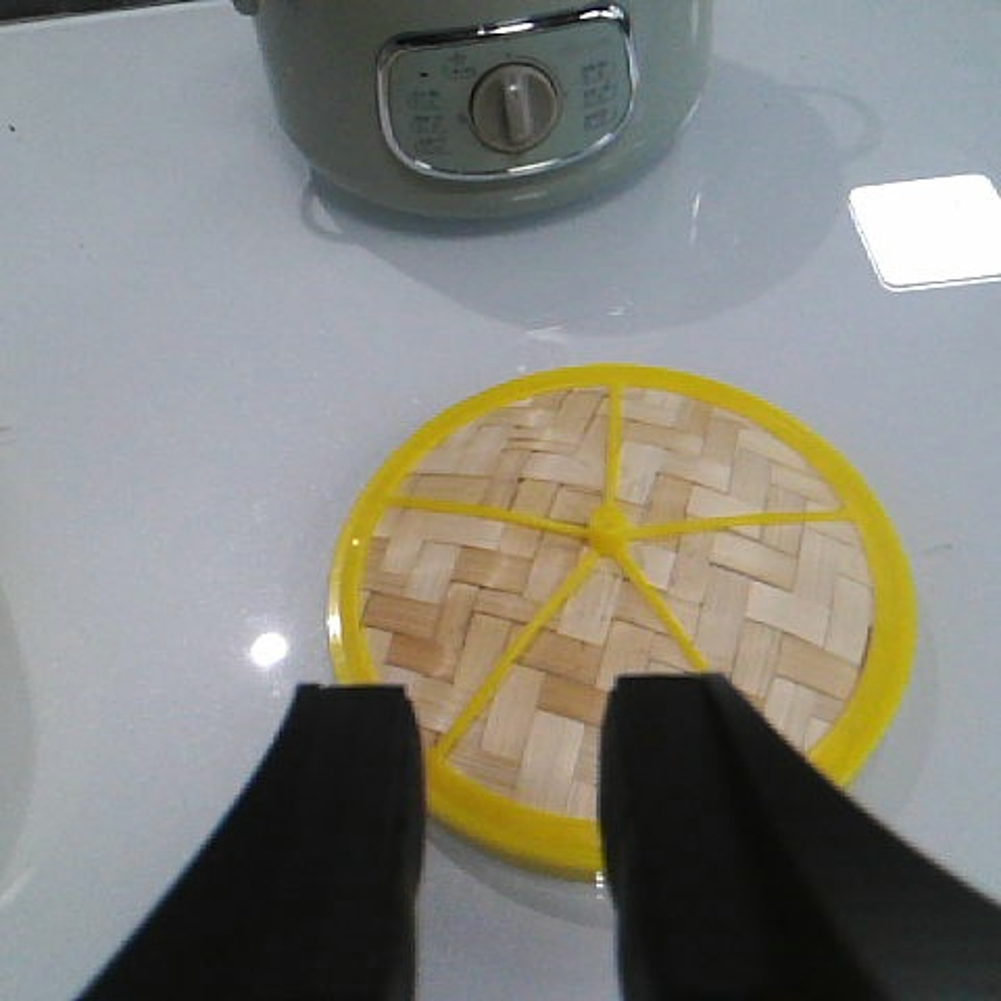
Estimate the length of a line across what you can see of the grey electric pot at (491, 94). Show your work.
True size ~ 21.3 cm
Opposite edges: (280, 108), (691, 108)
Size in pixels = 691 - 280 = 411 px
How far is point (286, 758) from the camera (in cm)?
9.8
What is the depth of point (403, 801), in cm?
9.3
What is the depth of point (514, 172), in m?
0.49
